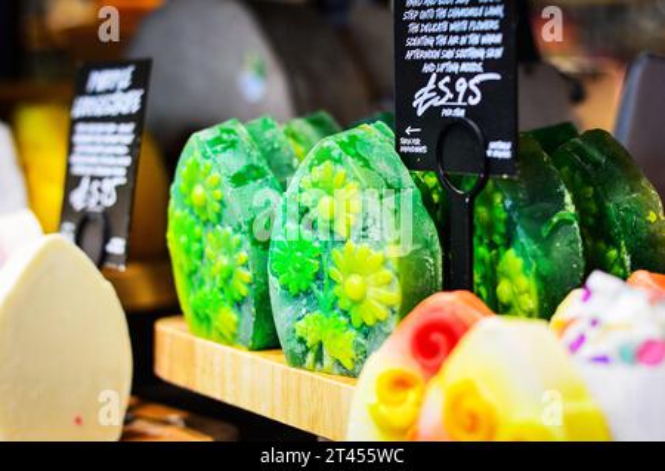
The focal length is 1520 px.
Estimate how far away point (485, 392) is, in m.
0.467
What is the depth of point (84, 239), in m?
0.706
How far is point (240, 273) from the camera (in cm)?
61.8
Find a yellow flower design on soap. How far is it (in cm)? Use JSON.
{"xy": [364, 284], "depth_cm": 55.0}
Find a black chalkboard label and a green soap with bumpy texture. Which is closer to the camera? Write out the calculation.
Black chalkboard label: at (104, 158), depth ≈ 69.1 cm
Green soap with bumpy texture: at (349, 253), depth ≈ 55.3 cm
Comparison: 55.3 < 69.1
Closer: green soap with bumpy texture
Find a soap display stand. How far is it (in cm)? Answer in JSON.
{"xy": [253, 381], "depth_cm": 61.2}
